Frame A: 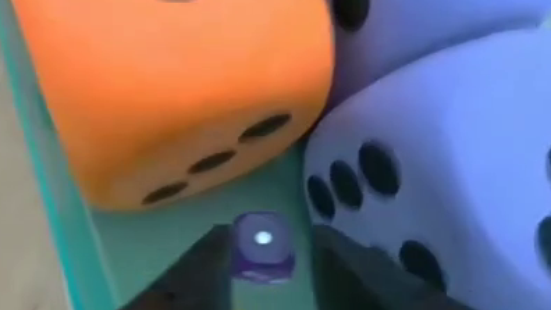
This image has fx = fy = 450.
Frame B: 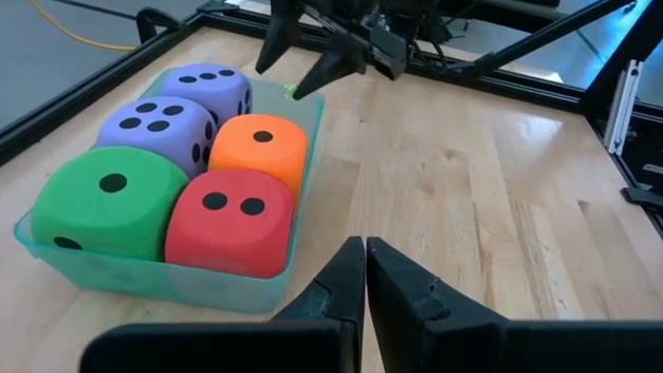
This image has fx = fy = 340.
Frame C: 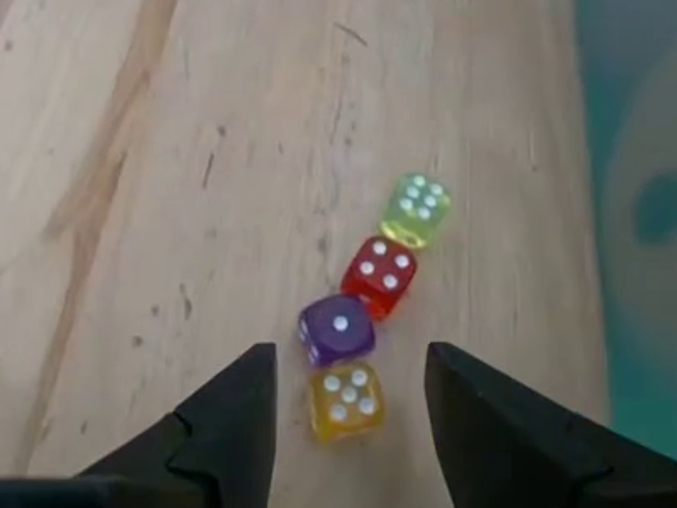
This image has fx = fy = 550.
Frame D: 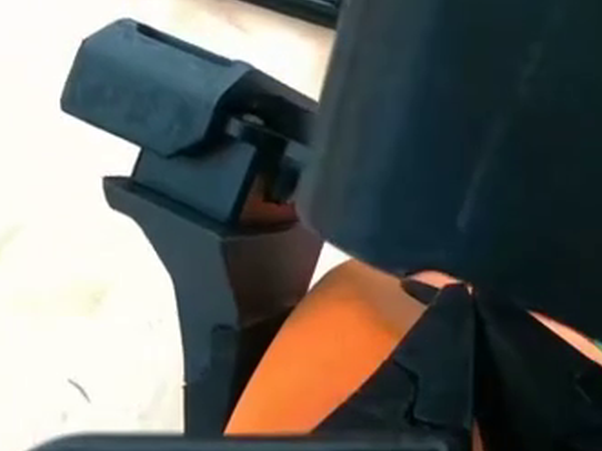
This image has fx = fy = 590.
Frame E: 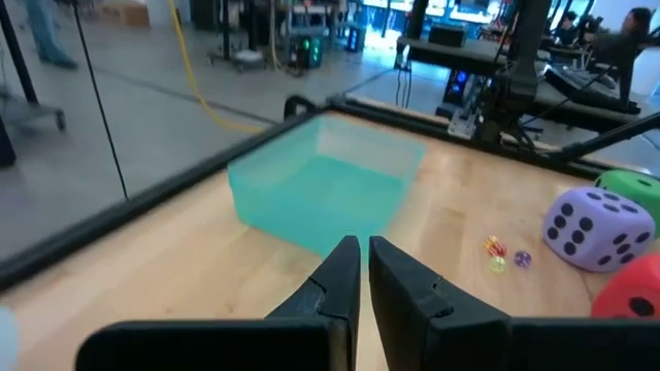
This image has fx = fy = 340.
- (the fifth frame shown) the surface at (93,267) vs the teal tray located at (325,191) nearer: the surface at (93,267)
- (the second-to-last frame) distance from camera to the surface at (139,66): 11.8 cm
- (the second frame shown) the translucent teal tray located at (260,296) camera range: 24.0 cm
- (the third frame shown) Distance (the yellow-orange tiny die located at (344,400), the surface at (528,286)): 6.0 cm
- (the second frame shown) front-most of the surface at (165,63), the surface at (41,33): the surface at (165,63)
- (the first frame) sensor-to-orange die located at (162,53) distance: 10.5 cm
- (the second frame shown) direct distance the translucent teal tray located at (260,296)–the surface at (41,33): 280.0 cm
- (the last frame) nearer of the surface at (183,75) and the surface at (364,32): the surface at (183,75)
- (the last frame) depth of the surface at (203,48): 505.4 cm
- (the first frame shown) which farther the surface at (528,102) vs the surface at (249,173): the surface at (249,173)
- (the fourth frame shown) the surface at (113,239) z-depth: 23.5 cm
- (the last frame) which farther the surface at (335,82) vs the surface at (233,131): the surface at (335,82)
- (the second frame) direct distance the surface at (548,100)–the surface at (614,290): 38.3 cm
